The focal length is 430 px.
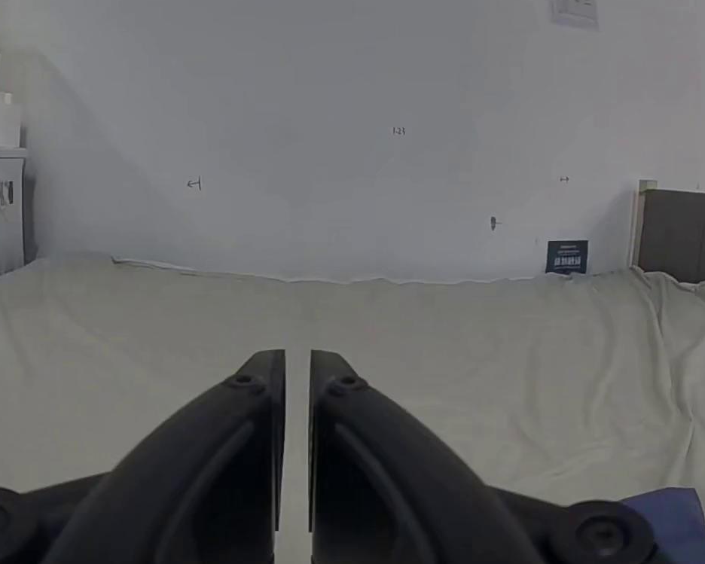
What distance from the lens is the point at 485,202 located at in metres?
1.36

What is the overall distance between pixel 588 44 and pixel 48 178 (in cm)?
202.6

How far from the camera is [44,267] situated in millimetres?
967

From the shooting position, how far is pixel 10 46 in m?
1.06

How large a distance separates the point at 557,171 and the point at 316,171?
0.84 metres

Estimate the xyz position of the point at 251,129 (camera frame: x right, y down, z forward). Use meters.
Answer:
(-0.313, -0.468, 1.233)

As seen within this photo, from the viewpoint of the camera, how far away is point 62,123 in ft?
3.82

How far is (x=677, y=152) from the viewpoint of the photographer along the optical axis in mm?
1395

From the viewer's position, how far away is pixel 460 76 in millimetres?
1248

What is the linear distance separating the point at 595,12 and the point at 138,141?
1.73 m

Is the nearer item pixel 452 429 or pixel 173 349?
pixel 452 429

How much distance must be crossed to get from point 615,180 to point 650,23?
69.2cm

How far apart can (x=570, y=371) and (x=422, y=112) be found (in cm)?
91.6

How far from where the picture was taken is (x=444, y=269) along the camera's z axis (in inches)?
54.88

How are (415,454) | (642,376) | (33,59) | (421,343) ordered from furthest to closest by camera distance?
(33,59)
(421,343)
(642,376)
(415,454)

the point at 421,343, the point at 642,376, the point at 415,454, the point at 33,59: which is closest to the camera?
the point at 415,454

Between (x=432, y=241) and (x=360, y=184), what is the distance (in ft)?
0.98

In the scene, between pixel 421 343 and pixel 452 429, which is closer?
pixel 452 429

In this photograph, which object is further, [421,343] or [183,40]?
[183,40]

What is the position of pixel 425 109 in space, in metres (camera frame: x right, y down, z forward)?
(0.240, -0.535, 1.265)

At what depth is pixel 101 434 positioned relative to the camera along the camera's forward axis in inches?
17.58

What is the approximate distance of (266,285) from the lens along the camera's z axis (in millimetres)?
1138

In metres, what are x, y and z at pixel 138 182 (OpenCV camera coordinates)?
(-0.696, -0.300, 1.241)
